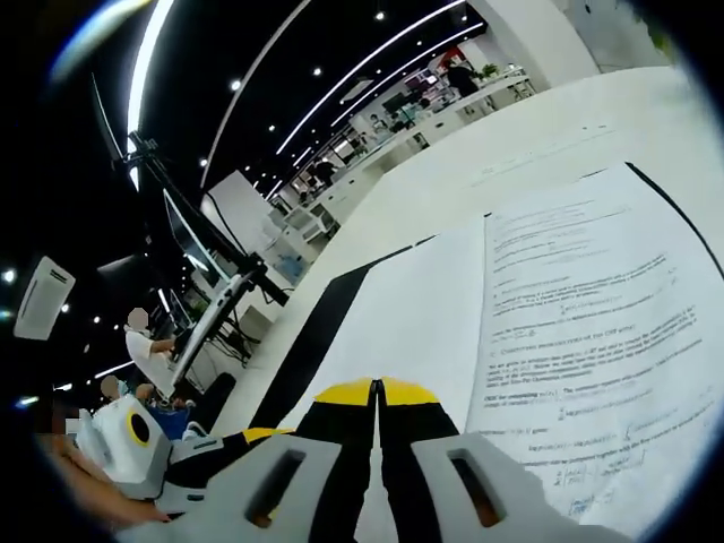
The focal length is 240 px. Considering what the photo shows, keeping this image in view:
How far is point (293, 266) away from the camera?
12.358 ft

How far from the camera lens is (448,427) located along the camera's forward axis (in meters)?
0.066

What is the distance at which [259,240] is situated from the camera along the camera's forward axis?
4187 mm

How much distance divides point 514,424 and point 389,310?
0.169 metres

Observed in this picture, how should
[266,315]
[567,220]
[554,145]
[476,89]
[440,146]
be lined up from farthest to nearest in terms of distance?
[476,89]
[266,315]
[440,146]
[554,145]
[567,220]

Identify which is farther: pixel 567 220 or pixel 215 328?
pixel 215 328

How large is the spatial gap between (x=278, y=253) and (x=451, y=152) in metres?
4.076

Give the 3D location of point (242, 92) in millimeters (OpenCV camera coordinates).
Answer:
(-1650, -2381, 2026)

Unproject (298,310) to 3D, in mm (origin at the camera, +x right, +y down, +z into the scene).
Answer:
(-145, 64, 454)

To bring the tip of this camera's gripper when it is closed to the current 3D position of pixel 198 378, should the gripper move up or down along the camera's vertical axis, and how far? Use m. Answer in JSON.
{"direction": "down", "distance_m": 0.668}

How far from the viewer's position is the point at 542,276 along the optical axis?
13.3 centimetres

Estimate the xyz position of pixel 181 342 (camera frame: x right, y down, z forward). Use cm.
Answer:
(-55.6, 18.9, 51.8)

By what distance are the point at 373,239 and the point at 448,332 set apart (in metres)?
0.312

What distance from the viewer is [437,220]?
1.074 ft

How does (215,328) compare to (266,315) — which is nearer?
(215,328)

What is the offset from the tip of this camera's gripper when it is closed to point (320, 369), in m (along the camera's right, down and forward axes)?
(-0.061, 0.041, 0.125)

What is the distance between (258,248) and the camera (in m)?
4.183

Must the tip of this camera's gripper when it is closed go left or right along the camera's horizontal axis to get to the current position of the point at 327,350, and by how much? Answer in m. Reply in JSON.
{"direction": "left", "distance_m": 0.056}

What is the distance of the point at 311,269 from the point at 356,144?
5683 millimetres

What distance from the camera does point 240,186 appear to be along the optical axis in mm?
4130

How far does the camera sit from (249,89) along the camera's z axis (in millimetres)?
2442

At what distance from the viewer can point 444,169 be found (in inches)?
19.37

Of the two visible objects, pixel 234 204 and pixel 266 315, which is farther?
pixel 234 204

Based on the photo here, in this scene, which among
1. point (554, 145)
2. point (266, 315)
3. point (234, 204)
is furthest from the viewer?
point (234, 204)

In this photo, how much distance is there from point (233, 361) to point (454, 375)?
6.005 feet

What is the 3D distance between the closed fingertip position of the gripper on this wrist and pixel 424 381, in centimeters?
3.9

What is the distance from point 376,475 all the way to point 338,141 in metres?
6.180
